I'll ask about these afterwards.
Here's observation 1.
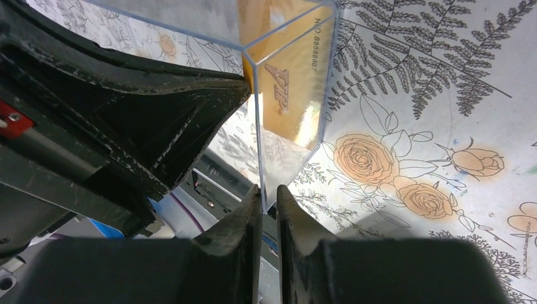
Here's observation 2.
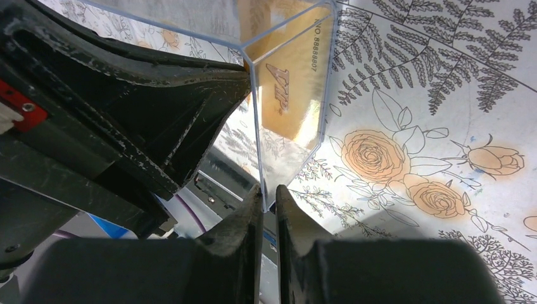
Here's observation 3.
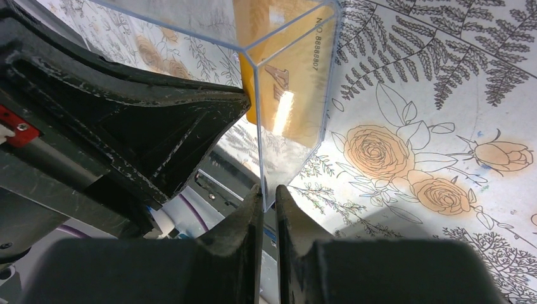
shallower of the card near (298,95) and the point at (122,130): point at (122,130)
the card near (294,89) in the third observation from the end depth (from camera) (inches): 6.0
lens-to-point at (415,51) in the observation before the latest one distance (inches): 4.4
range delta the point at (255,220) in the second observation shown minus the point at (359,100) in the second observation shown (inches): -1.6
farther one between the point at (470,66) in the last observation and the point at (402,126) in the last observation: point at (402,126) in the last observation
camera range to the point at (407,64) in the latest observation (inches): 4.6
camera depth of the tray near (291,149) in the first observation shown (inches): 7.5
